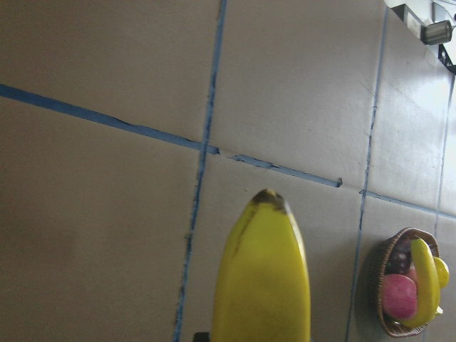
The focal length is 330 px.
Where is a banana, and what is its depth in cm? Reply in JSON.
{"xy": [261, 302], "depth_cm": 13.2}
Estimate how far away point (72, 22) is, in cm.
31.6
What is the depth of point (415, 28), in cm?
83.7
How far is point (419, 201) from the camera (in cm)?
87.8
